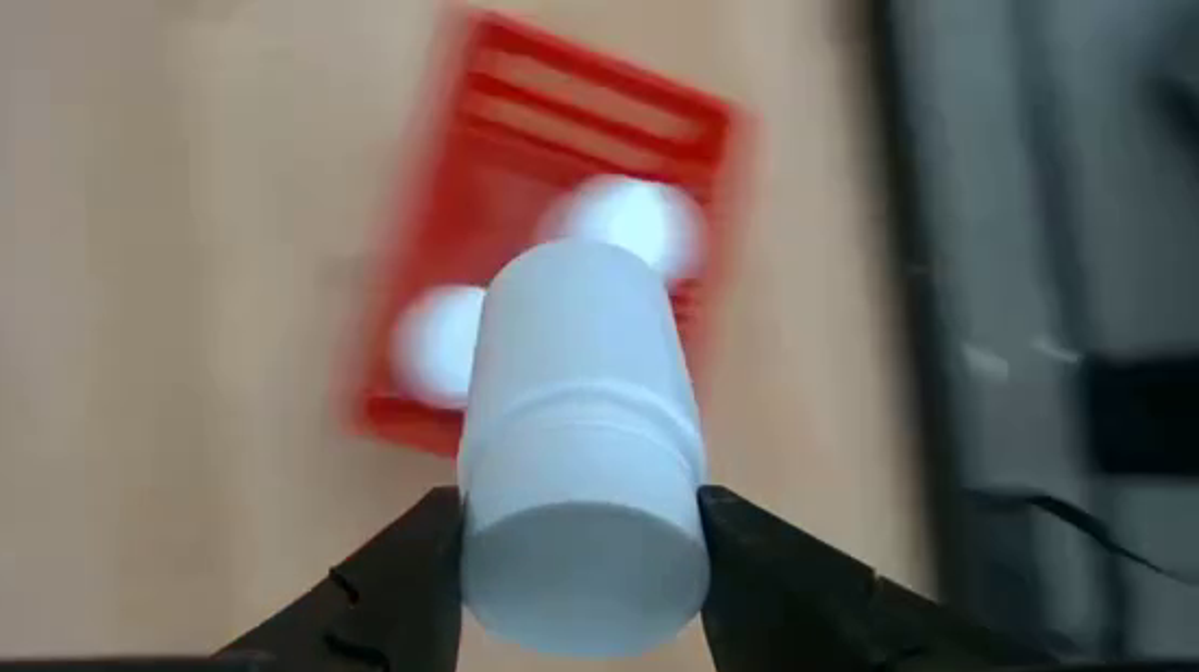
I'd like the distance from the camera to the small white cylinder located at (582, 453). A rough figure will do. 9 centimeters
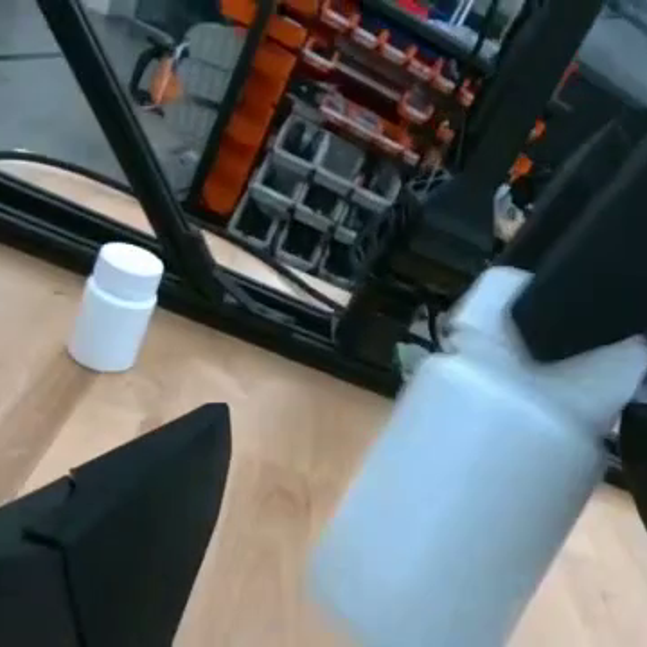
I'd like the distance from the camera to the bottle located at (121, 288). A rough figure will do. 33 centimeters
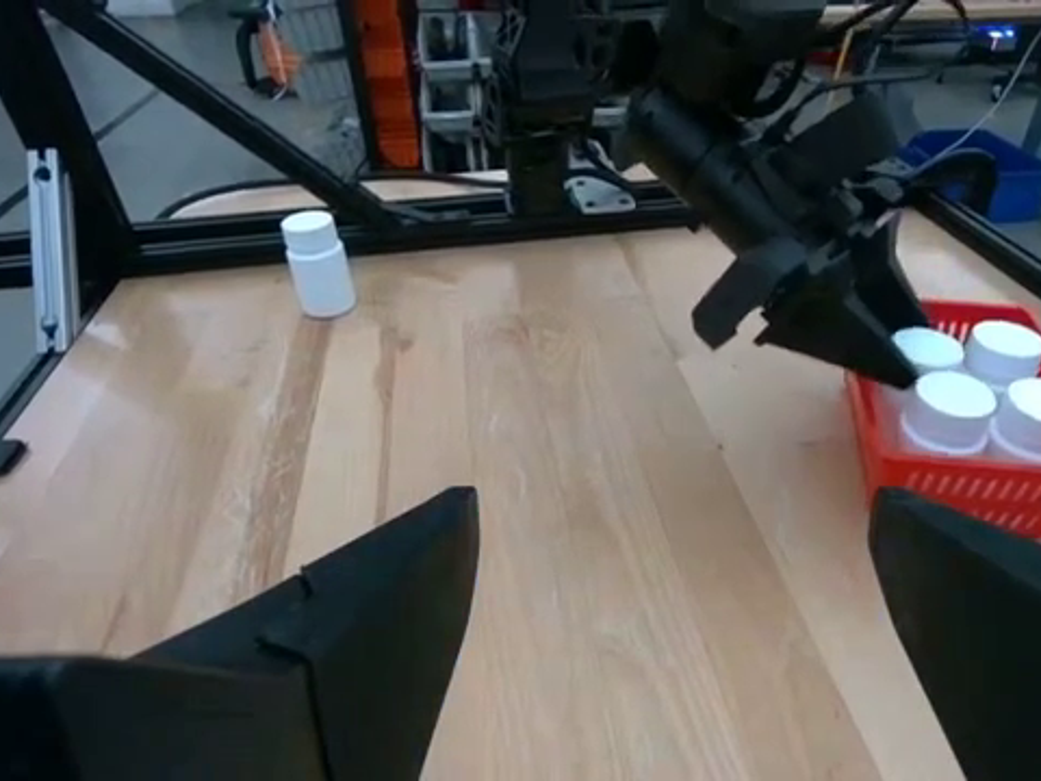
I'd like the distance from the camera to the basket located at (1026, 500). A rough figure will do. 33 centimeters
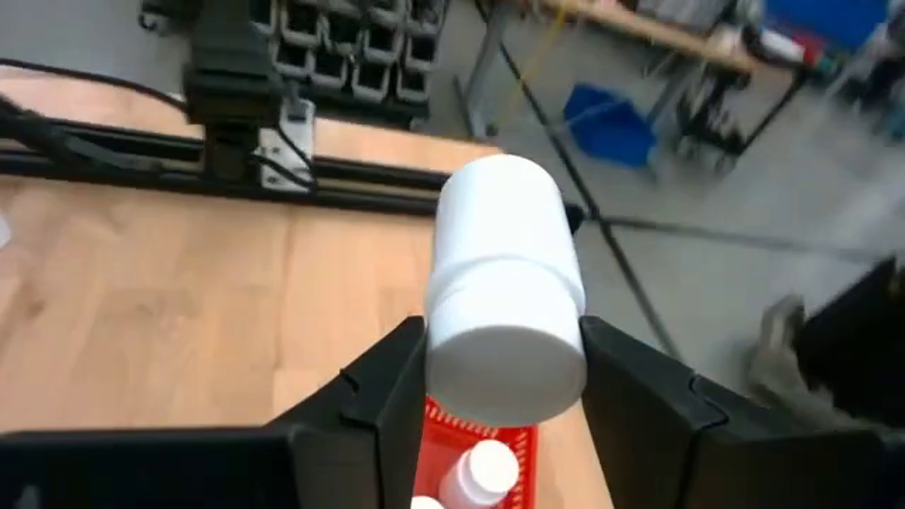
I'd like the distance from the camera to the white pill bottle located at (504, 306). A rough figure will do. 9 centimeters
